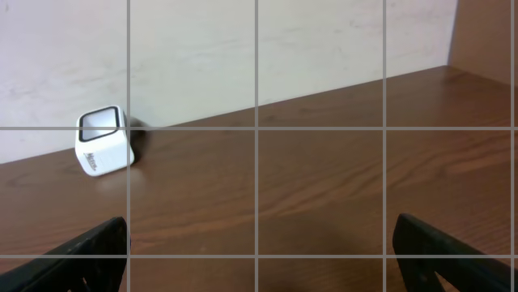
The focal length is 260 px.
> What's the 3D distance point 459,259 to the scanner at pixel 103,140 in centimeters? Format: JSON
{"result_cm": 49.0}
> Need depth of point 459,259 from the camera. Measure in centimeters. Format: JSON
{"result_cm": 6.5}
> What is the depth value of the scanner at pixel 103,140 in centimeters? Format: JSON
{"result_cm": 44.3}
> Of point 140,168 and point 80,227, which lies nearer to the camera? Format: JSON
{"result": "point 80,227"}
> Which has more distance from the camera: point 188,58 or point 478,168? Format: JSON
{"result": "point 188,58"}
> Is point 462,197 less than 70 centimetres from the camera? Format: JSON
{"result": true}
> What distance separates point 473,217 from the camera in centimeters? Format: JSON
{"result_cm": 25.8}
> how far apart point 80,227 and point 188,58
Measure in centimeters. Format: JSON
{"result_cm": 34.6}
